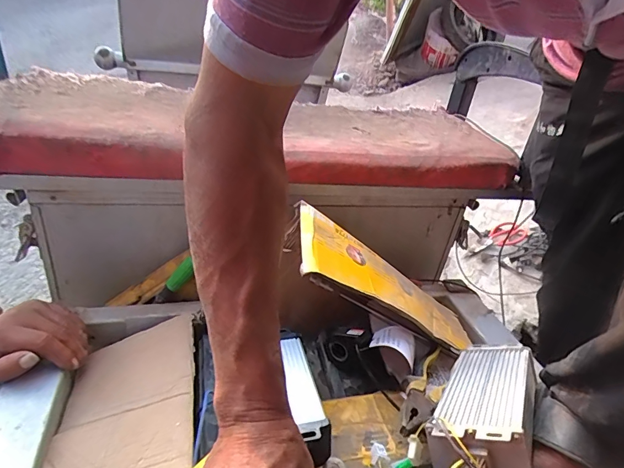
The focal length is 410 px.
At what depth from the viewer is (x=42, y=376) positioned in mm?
446

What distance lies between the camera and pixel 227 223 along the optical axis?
318 millimetres

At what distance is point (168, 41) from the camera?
1075mm

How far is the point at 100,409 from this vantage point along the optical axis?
446mm

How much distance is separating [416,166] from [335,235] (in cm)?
19.0

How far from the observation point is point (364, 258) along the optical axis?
0.541 metres

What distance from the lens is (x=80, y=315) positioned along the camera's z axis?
52.6cm

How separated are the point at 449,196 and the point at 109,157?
0.518 m

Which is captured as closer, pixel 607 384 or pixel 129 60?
pixel 607 384

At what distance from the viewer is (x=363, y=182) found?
0.609 meters

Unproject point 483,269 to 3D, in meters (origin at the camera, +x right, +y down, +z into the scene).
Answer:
(0.525, 0.109, 1.232)

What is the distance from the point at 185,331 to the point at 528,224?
1.151 metres

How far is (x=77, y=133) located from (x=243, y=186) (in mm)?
302

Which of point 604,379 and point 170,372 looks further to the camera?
point 170,372

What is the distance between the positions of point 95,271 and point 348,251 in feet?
1.183

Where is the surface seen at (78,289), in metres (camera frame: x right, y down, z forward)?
(-0.334, 0.080, 0.598)

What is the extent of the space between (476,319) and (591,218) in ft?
0.719

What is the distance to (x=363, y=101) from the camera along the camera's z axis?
2.702 meters

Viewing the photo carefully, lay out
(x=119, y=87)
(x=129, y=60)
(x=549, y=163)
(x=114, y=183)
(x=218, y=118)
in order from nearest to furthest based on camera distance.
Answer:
(x=218, y=118)
(x=114, y=183)
(x=549, y=163)
(x=119, y=87)
(x=129, y=60)

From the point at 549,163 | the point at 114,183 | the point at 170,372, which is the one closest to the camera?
the point at 170,372

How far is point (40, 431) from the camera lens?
403 millimetres

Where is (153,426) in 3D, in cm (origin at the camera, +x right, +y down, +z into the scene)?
(-16.0, 19.5, 41.9)

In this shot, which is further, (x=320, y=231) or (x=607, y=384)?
(x=320, y=231)
